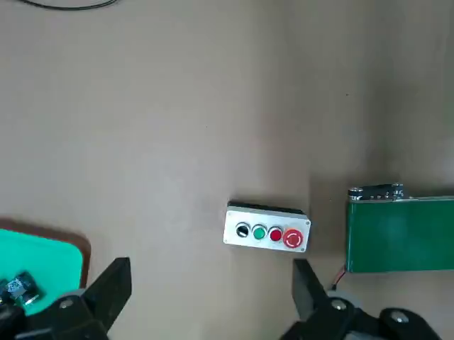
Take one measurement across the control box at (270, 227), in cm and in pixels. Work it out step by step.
Physical size ≈ 16.9 cm
Edge pixels: (225, 222), (308, 232)
Size in pixels = √((308 − 225)² + (232 − 222)²) = 84 px
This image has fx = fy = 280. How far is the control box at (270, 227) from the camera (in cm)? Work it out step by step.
Distance = focal length × physical size / size in pixels = 280 × 16.9 / 84 = 56.3 cm
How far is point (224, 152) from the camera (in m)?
0.596
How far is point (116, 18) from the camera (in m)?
0.549
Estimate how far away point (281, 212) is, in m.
0.584
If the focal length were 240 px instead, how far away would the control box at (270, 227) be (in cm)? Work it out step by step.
Distance = focal length × physical size / size in pixels = 240 × 16.9 / 84 = 48.3 cm
